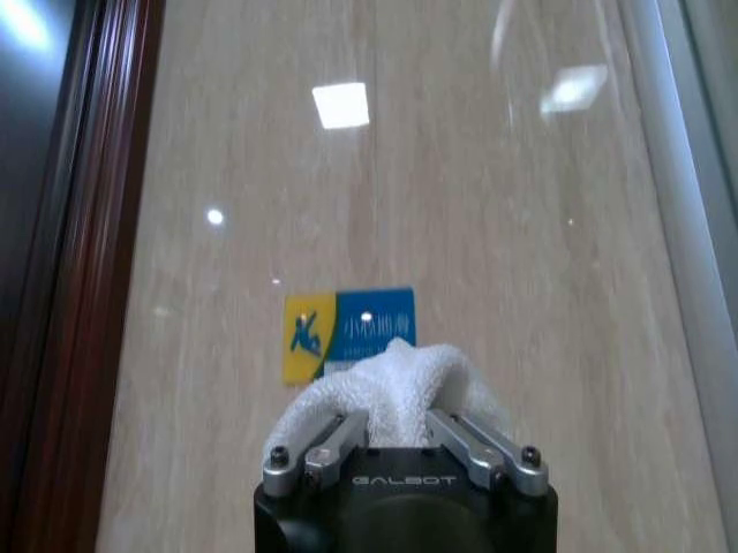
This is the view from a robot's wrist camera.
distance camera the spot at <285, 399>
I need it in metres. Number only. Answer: 0.29
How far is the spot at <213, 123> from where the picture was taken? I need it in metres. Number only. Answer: 0.36
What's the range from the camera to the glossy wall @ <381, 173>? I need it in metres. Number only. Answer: 0.32
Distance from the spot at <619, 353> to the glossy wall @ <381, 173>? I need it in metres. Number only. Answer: 0.21
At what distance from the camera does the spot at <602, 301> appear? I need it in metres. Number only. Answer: 0.28
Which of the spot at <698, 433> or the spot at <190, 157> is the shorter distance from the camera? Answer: spot at <698, 433>
